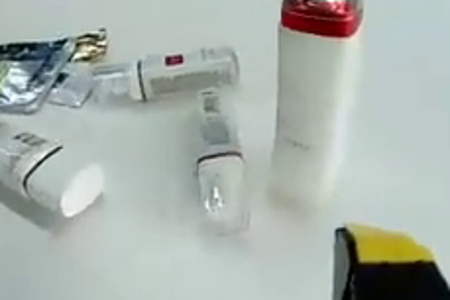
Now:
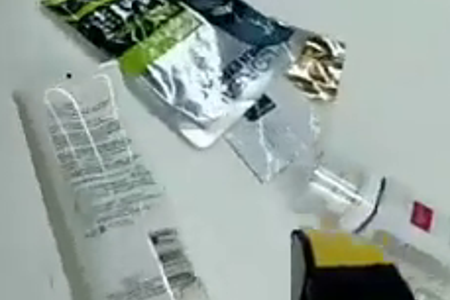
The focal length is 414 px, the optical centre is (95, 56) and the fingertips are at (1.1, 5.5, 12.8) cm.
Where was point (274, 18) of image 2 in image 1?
[53, 40]
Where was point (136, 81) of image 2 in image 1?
out of view
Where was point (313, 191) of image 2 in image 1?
[102, 90]
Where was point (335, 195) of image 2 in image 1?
[114, 82]
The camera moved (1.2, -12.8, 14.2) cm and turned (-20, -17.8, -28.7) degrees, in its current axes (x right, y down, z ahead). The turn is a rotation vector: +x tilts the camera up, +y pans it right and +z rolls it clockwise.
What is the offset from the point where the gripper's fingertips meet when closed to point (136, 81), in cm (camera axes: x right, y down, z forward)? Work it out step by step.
In image 1: out of view, so can't triangulate
Estimated depth ~ 24.9 cm
Right of the camera = (x - centre x) * depth / focal length = (136 - 95) * 24.9 / 414 = 2.5 cm
Down from the camera = (y - centre y) * depth / focal length = (81 - 56) * 24.9 / 414 = 1.5 cm
From the fingertips = (right, down, depth) - fingertips = (2.5, 1.5, 24.9) - (1.1, 5.5, 12.8) = (1.4, -4.0, 12.1) cm
If I closed now, would that point be between the fingertips? no
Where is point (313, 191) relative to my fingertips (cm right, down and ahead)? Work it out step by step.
In image 1: (102, 90)
Lens distortion: too large to triangulate
Estimated depth ~ 18.1 cm
Right of the camera ~ 11.1 cm
Down from the camera ~ 6.9 cm
From the fingertips = (right, down, depth) - fingertips = (11.1, 6.9, 18.1) - (1.1, 5.5, 12.8) = (10.0, 1.4, 5.3) cm
If I closed now, would that point be between the fingertips? no
